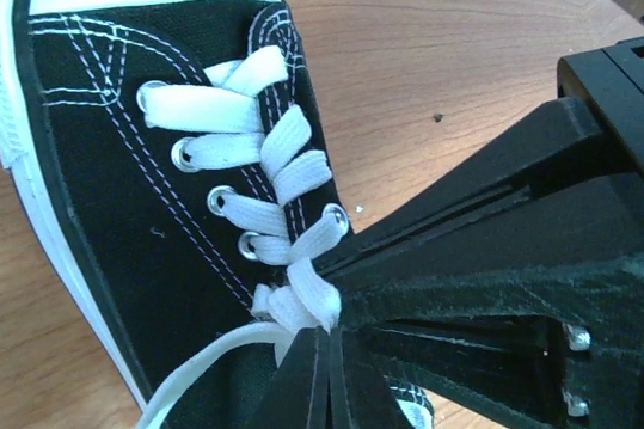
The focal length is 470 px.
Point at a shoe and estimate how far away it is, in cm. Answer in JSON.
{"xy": [159, 133], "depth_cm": 12.2}
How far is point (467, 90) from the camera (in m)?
0.26
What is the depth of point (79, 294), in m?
0.12
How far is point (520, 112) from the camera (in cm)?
27.9
